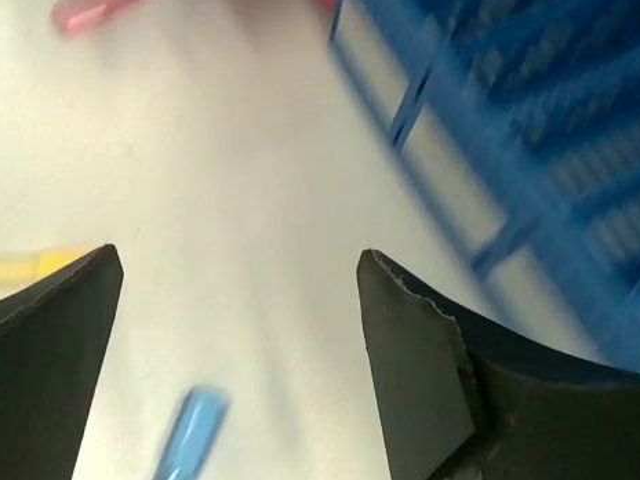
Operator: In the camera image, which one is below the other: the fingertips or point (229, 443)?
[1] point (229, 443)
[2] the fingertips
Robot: [1] point (229, 443)
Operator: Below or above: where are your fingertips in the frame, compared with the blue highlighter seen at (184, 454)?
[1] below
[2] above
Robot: [2] above
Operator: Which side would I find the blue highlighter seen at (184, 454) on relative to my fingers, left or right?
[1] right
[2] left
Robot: [2] left
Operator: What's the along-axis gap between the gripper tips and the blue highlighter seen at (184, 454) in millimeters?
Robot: 5 mm
